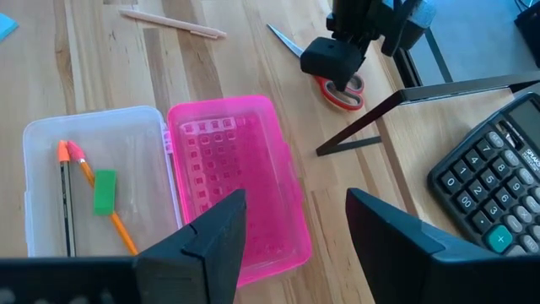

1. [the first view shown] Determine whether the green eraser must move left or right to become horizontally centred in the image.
Right.
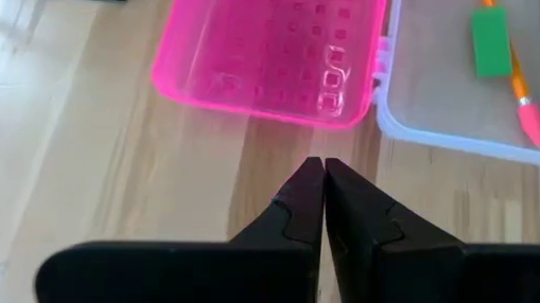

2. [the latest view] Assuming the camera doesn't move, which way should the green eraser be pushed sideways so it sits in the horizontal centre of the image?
Left.
